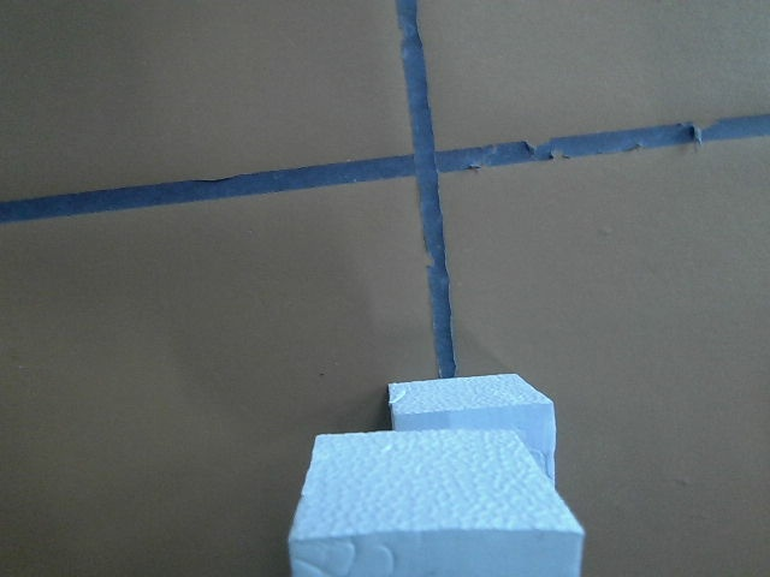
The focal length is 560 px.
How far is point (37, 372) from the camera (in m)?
0.258
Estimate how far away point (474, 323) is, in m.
0.262
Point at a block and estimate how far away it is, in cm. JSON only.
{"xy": [448, 504], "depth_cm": 12.9}
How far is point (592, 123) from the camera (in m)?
0.259
